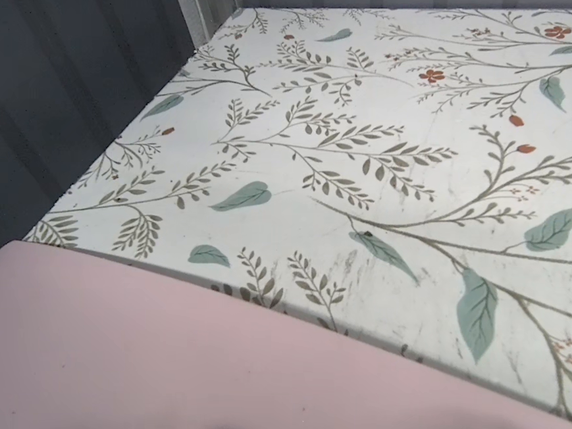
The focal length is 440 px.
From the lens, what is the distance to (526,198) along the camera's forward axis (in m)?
0.198

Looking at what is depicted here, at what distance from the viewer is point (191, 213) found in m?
0.241

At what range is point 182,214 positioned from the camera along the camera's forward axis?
0.242m

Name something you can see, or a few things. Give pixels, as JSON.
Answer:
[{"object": "pale pink folder", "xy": [44, 414]}]

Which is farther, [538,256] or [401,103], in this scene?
[401,103]

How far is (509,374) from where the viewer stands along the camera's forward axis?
144 mm

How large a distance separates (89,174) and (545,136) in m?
0.261

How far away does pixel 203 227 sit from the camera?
23.2 cm

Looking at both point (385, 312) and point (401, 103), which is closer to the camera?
point (385, 312)

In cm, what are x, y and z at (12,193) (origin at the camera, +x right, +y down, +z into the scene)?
(-17.2, -1.0, 30.7)

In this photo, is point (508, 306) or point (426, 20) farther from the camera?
point (426, 20)

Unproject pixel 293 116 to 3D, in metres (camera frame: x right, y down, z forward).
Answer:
(0.006, -0.055, 0.283)

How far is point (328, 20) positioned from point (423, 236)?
229mm

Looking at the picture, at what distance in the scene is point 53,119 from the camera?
0.330m

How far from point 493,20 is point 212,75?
0.206 metres

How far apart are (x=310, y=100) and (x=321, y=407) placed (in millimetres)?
197

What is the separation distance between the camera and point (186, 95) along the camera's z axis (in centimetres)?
32.8

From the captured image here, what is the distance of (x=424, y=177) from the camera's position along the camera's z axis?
222 mm
